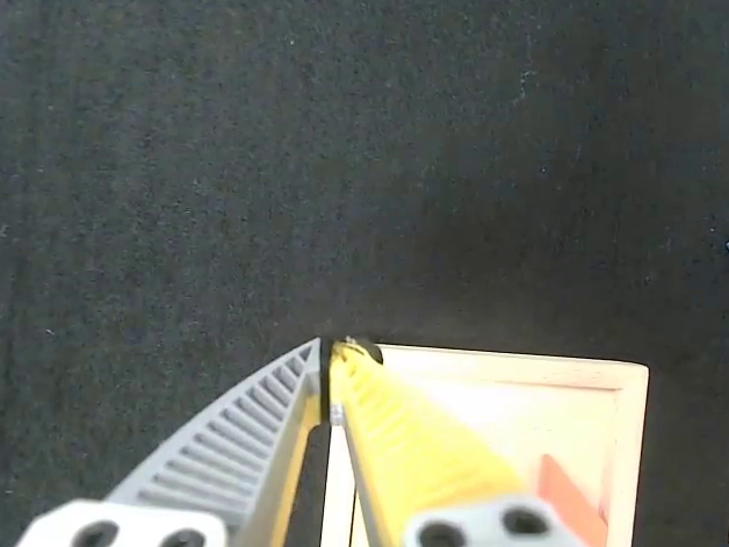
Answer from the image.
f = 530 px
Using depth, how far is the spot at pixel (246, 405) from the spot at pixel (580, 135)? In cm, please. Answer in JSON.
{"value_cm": 16.1}
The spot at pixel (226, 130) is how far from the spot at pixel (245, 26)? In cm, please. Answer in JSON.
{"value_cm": 3.7}
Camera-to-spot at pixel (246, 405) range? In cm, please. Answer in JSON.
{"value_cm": 10.5}
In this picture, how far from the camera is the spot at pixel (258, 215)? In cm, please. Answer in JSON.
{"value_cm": 18.9}
